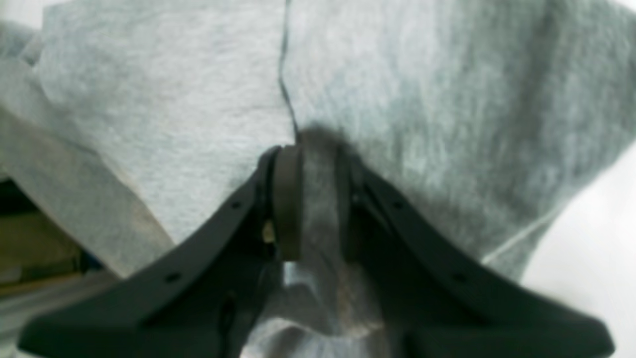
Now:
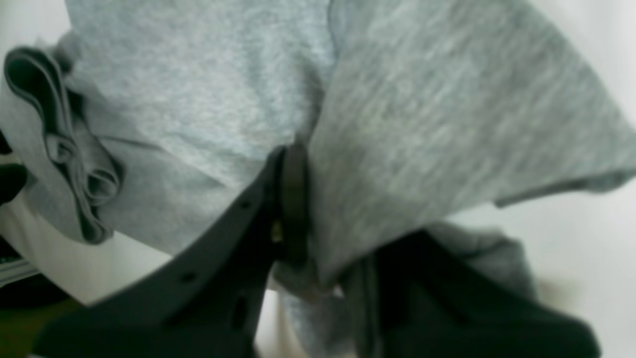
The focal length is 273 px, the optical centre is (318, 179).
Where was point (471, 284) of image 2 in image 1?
on the gripper
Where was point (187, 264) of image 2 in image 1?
on the gripper
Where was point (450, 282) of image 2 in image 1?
on the gripper
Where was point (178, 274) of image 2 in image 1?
on the gripper
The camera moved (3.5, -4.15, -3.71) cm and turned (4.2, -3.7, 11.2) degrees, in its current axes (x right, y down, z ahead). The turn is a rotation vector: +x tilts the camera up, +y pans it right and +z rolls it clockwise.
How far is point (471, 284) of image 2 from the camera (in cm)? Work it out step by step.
Same point in image 1: it moves with the camera, so can't triangulate
Depth by eye ~ 5.5 cm
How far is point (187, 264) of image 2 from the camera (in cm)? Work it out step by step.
Same point in image 1: it moves with the camera, so can't triangulate
Depth by eye ~ 6.0 cm
